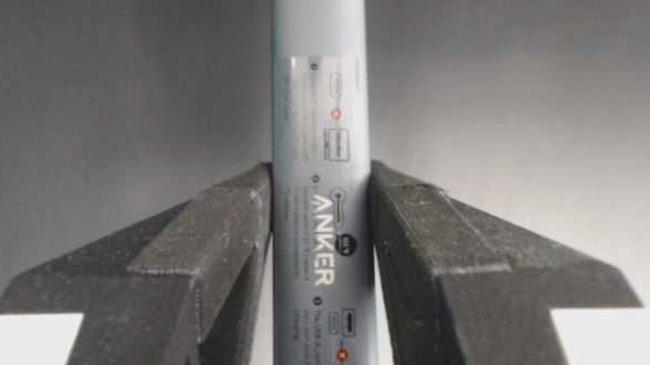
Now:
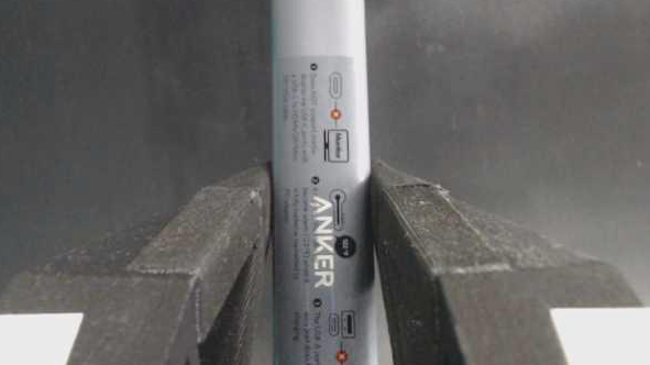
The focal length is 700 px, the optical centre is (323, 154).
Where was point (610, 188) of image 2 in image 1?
[603, 41]
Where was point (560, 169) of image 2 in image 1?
[556, 13]
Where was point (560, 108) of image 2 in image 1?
out of view
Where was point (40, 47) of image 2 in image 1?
out of view
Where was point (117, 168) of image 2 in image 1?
out of view
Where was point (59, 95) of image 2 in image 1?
out of view
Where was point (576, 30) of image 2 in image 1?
out of view
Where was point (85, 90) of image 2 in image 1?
out of view
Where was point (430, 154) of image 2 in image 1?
out of view
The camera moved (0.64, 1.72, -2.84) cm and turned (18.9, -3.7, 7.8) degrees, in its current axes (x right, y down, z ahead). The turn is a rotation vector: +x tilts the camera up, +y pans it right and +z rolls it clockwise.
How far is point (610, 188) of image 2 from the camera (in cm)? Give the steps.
Match in image 1: (603, 41)
Lens distortion: small
Without the rotation = (603, 41) rotated by (-18.9, 3.7, -7.8) degrees = (652, 232)
Disparity in y = 232 - 188 = 44 px
Pixels from centre = 232 - 154 = 78 px
Depth = (focal length * move down - pixels from centre * move ahead) / disparity = (700 * 1.72 - 78 * (-2.84)) / 44 = (1204 - (-221.52)) / 44 = 1425.52 / 44 = 32.4 cm
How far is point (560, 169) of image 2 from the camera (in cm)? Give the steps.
Match in image 1: (556, 13)
Lens distortion: small
Without the rotation = (556, 13) rotated by (-18.9, 3.7, -7.8) degrees = (597, 211)
Disparity in y = 211 - 169 = 42 px
Pixels from centre = 211 - 154 = 57 px
Depth = (focal length * move down - pixels from centre * move ahead) / disparity = (700 * 1.72 - 57 * (-2.84)) / 42 = (1204 - (-161.88)) / 42 = 1365.88 / 42 = 32.5 cm
